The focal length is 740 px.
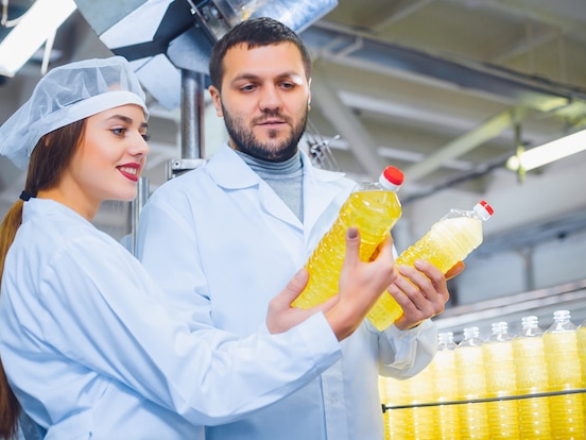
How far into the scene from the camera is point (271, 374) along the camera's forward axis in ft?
4.81

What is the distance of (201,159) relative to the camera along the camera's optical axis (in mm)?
2556

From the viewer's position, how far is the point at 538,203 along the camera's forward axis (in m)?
10.0

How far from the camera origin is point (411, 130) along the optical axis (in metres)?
9.45

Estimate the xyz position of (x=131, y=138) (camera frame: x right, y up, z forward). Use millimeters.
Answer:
(-385, 193, 1770)

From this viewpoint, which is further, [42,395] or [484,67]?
[484,67]

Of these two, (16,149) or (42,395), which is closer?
(42,395)

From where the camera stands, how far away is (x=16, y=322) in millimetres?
1558

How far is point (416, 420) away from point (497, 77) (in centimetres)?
484

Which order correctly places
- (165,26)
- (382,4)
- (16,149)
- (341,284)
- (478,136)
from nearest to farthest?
1. (341,284)
2. (16,149)
3. (165,26)
4. (382,4)
5. (478,136)

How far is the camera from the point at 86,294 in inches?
58.9

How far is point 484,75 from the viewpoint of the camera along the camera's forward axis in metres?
6.56

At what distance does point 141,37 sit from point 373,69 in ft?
18.0

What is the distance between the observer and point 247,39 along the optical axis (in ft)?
6.64

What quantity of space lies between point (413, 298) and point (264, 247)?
1.39 ft

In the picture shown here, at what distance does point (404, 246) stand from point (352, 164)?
208 cm

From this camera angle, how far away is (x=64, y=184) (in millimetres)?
1739

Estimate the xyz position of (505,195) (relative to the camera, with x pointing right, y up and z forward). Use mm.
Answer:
(3002, 352, 10423)

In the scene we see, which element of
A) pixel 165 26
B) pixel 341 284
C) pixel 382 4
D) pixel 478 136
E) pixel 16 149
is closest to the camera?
pixel 341 284

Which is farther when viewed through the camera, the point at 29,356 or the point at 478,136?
the point at 478,136

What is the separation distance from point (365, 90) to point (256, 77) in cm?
594

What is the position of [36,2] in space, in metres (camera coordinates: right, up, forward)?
(-1.19, 1.01, 3.47)

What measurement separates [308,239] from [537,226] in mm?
8575
